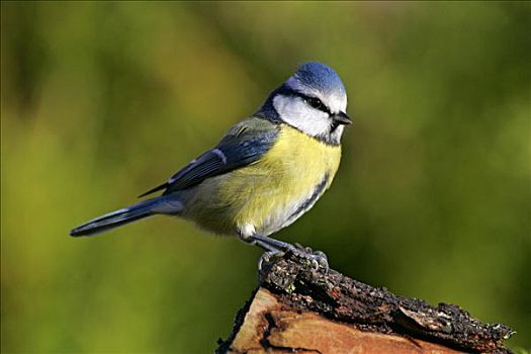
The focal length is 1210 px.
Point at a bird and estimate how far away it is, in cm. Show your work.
Location: (258, 167)
Endpoints: (74, 236), (345, 110)
Span in pixels = √((345 − 74)² + (236 − 110)²) = 299 px
Actual span ≈ 11.3 cm
Depth = focal length × actual span / span in pixels = 1210 × 11.3 / 299 = 45.7 cm
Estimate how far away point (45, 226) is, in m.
0.459
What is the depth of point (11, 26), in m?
0.502
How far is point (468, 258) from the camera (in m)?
0.477
